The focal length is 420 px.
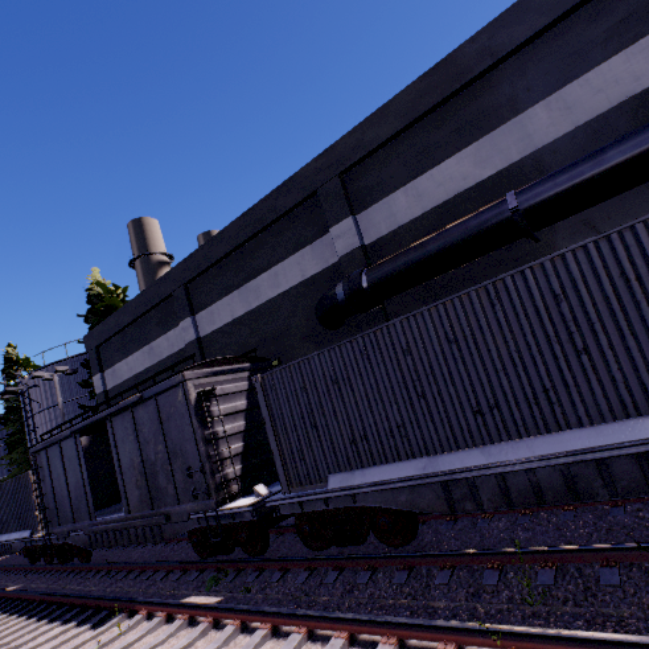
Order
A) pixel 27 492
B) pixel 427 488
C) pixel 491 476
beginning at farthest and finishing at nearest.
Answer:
pixel 27 492 > pixel 427 488 > pixel 491 476

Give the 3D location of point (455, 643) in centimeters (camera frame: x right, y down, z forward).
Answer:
(147, 355, 459)

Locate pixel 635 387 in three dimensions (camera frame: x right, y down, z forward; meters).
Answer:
(4.01, 0.82, 5.30)

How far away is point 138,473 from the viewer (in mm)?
12132

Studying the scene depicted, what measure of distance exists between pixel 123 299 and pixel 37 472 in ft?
52.9

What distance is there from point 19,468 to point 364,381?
43.9 metres

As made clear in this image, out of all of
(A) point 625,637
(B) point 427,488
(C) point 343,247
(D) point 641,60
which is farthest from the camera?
(C) point 343,247

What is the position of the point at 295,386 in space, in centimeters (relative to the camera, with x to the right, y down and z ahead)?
(-59, 131, 888)

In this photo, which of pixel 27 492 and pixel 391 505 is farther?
pixel 27 492

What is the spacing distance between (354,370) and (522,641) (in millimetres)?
4655

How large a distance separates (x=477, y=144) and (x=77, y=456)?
15727 mm

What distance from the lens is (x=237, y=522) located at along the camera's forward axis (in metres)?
9.87

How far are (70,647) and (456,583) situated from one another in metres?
7.55

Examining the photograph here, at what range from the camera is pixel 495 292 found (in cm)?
632

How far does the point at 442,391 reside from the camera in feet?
22.6

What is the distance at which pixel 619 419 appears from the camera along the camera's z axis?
540 cm

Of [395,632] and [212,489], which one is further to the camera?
[212,489]

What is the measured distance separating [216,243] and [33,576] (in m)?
15.4

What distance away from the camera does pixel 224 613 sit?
7.21 m

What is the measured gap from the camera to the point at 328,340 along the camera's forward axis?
46.8 feet

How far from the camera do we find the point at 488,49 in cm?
1064

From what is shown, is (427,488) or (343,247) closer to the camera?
(427,488)

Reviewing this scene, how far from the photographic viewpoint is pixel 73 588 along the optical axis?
537 inches
